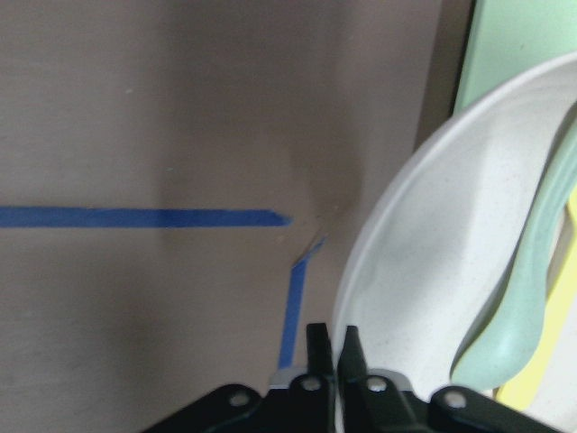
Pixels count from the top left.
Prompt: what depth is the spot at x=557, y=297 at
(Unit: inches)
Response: I'd say 8 inches.

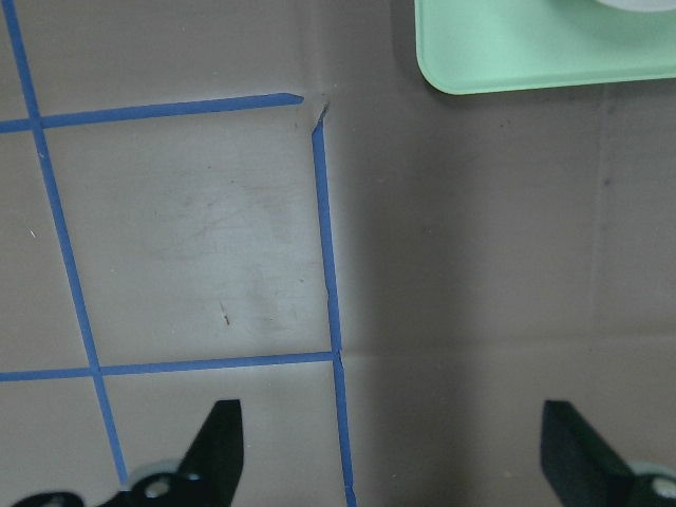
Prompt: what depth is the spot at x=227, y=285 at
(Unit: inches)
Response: I'd say 18 inches.

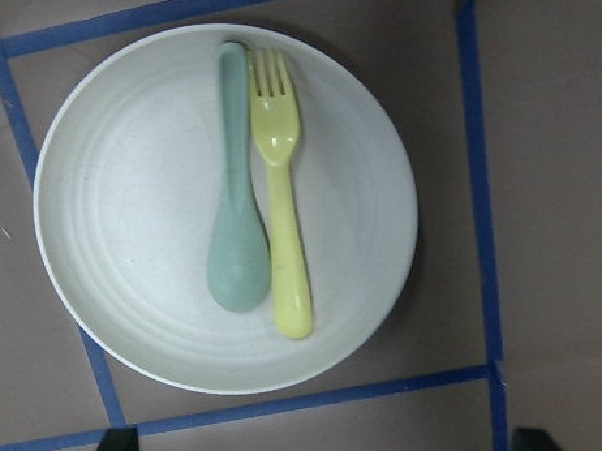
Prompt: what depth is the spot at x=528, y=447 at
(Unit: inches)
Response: I'd say 5 inches.

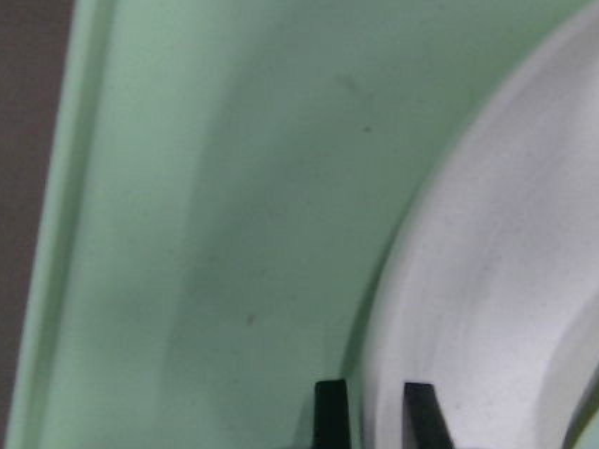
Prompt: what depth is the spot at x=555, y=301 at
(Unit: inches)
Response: I'd say 7 inches.

